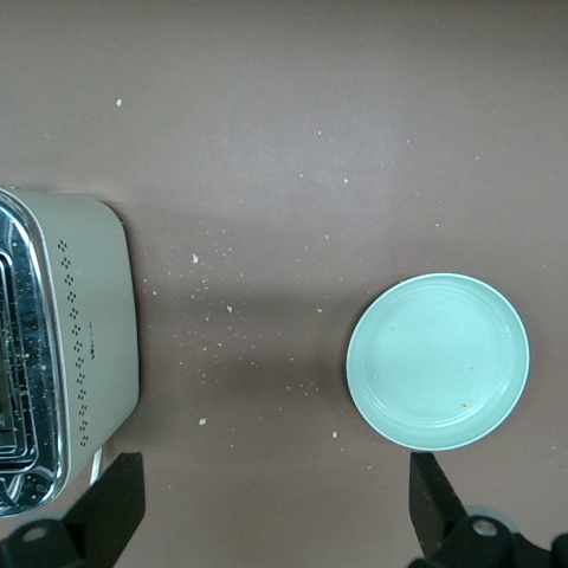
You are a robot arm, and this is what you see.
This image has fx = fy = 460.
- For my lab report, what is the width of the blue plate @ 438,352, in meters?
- Roughly 0.197m
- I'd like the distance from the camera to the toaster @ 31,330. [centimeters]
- Roughly 31.7cm
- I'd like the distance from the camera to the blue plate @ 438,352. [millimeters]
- Roughly 509mm
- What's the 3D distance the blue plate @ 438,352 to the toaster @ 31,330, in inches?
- Roughly 15.4in
